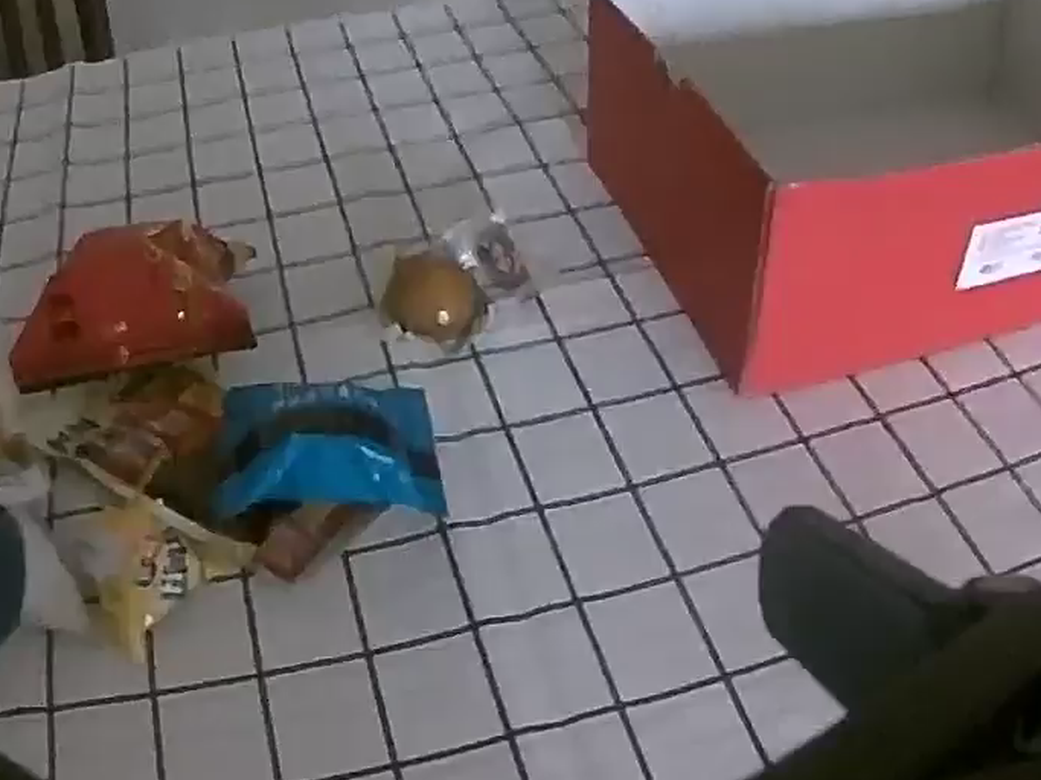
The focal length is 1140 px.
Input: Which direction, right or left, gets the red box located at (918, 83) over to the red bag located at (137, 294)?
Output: left
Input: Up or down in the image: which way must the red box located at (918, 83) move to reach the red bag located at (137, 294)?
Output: down
